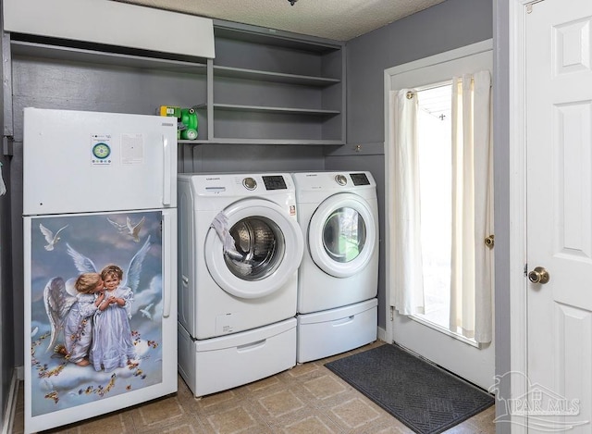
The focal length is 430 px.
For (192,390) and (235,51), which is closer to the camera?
(192,390)

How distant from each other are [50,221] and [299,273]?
150 centimetres

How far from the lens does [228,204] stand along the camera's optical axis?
8.31 ft

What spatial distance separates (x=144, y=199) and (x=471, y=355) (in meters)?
2.16

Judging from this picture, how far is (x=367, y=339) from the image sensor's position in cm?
324

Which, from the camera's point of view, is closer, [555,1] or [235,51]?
[555,1]

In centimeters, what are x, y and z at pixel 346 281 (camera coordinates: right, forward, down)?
(36, 307, 46)

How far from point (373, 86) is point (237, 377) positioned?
2.30 meters

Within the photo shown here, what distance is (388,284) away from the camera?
3.26 m

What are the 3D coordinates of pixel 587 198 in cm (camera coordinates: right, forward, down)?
(109, 161, -7)

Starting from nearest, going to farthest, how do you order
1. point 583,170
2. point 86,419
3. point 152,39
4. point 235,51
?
point 583,170, point 86,419, point 152,39, point 235,51

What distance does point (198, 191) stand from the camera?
2.46 metres

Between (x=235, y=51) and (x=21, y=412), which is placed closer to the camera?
(x=21, y=412)

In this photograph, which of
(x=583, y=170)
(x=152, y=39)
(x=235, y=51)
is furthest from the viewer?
(x=235, y=51)

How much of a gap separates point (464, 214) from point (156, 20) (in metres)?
2.29

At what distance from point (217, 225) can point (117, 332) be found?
782 mm

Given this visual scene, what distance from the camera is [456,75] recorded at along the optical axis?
8.62 ft

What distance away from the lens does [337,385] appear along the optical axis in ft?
8.83

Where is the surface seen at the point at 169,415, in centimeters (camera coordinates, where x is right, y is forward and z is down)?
(-70, 238, 110)

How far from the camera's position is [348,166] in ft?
11.8

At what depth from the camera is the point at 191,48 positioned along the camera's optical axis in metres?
2.88

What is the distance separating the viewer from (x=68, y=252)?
2.16 metres

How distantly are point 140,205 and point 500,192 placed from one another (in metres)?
1.79
